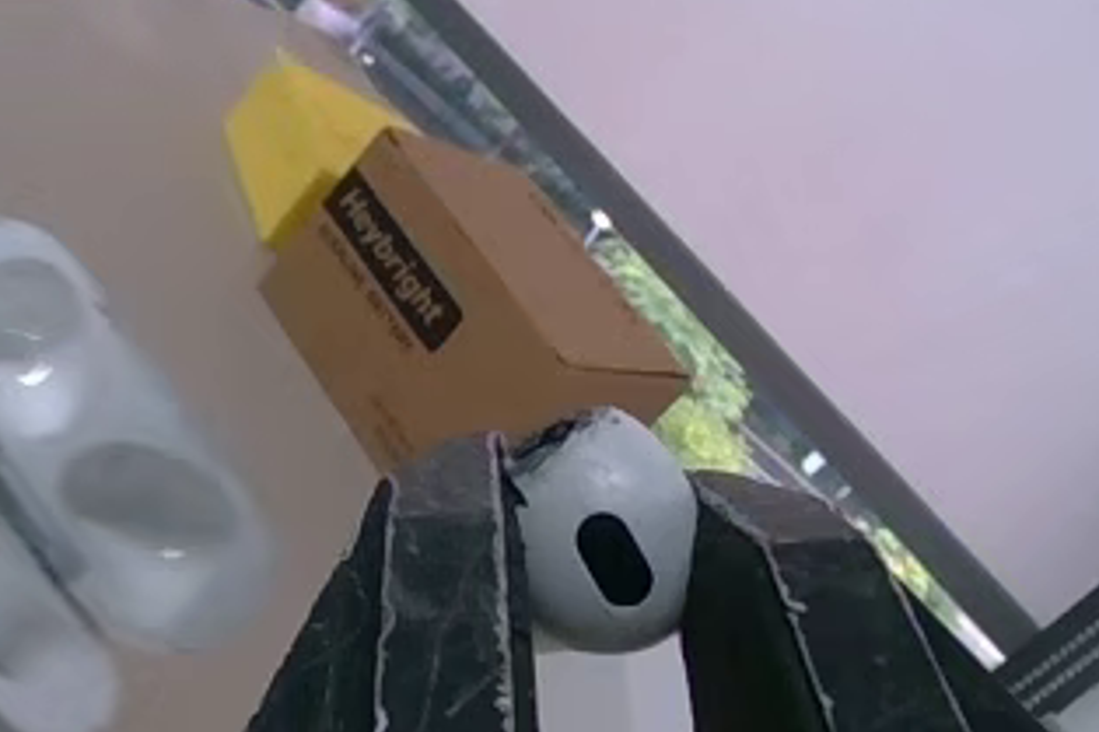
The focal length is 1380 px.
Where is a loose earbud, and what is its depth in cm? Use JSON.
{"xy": [603, 530], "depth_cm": 9.0}
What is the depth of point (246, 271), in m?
0.519
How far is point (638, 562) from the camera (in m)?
0.090
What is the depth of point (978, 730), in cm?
6.6
